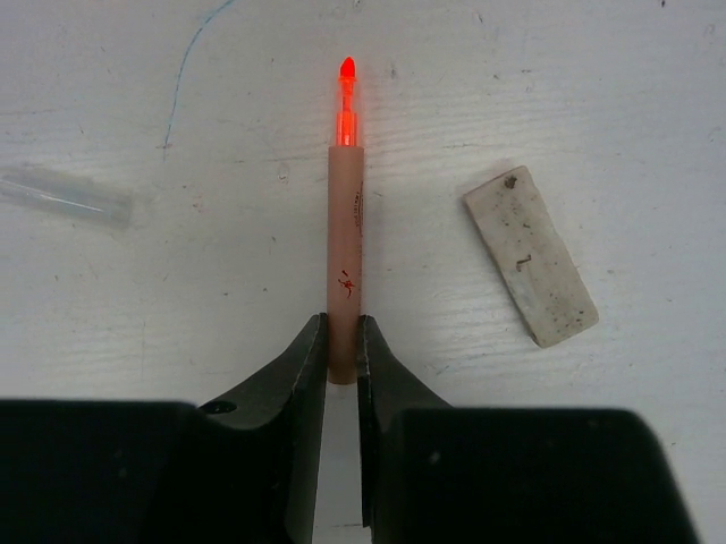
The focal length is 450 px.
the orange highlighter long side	4.0 inches
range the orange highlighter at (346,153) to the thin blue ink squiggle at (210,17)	2.5 inches
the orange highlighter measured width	0.4 inches
